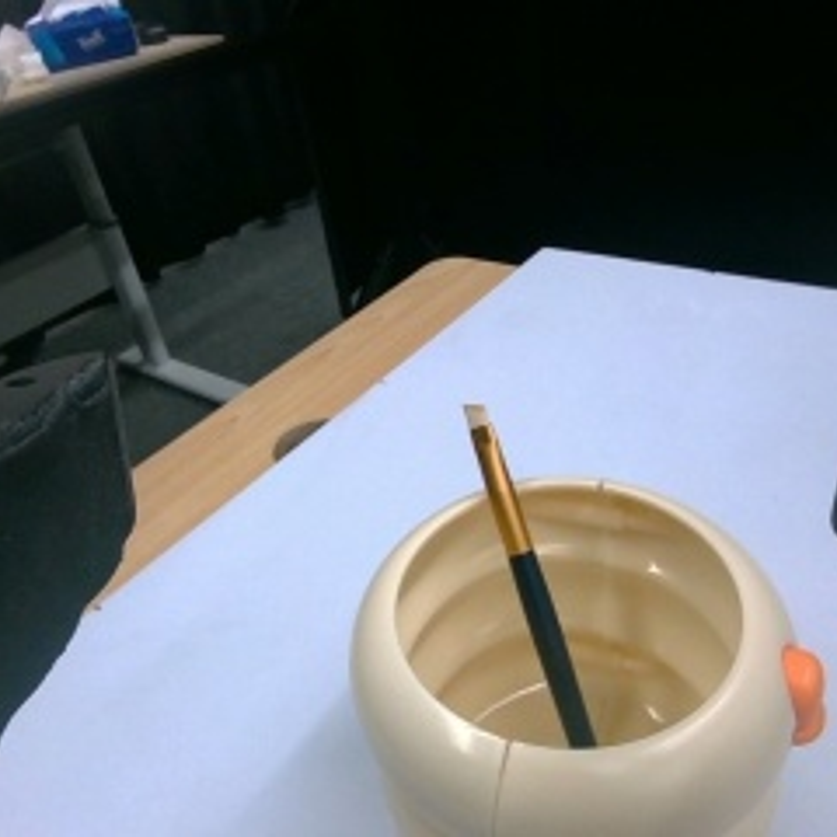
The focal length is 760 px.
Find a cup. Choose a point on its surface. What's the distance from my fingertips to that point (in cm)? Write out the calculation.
Where the fingertips would meet: pixel (496, 432), depth ≈ 11.2 cm
Cup: pixel (660, 671), depth ≈ 22.6 cm
Forward = object depth - fingertip depth = 22.6 - 11.2 = 11.4 cm
Right of the fingertips ≈ 5.9 cm
Down from the fingertips ≈ 7.4 cm
Distance = √(forward² + right² + down²) = √(11.4² + 5.9² + 7.4²) = 14.8 cm
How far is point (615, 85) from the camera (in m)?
1.047
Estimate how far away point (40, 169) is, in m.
1.589
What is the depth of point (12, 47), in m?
1.163
